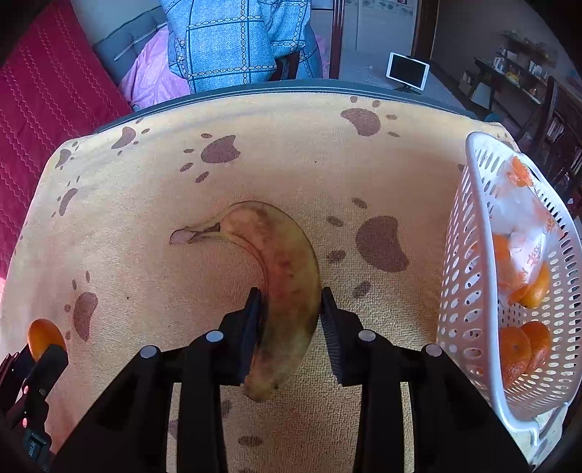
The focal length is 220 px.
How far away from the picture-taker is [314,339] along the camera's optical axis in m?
0.118

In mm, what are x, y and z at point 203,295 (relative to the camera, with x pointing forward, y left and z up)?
(133, 54, -36)

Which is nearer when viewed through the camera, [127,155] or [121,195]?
[121,195]

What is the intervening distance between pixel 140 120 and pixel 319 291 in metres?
0.325

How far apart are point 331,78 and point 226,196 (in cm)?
54.0

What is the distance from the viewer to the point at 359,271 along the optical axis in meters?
0.135

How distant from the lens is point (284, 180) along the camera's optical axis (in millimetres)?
172

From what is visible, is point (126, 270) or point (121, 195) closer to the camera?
point (126, 270)

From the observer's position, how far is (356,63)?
4.139 feet

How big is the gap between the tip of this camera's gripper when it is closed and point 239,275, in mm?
36

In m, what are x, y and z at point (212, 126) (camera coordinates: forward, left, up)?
(0.213, 0.083, 0.124)

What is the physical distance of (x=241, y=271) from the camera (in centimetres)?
13.9

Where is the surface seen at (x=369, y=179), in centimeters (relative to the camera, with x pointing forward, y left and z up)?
(16.9, -6.6, 4.8)

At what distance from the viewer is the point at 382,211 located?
15.4cm

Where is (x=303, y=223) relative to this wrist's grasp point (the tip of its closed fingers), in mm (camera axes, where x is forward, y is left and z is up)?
(24, -9, 47)

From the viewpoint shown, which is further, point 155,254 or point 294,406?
point 155,254

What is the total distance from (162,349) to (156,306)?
30 mm

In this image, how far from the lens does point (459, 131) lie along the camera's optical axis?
0.643 feet

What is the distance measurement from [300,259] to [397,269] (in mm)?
68

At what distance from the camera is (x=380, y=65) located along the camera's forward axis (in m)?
1.258

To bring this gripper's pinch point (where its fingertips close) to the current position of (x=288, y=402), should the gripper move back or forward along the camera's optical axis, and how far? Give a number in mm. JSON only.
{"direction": "back", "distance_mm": 28}

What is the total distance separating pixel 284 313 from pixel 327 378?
0.049 m

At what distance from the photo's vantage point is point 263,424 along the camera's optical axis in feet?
0.310

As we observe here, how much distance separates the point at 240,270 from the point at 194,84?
0.451 m

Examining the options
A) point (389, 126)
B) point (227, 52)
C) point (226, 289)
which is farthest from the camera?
point (227, 52)

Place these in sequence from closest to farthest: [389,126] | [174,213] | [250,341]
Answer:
[250,341]
[174,213]
[389,126]

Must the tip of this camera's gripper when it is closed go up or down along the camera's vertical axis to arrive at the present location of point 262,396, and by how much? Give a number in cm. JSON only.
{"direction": "down", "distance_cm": 4.1}
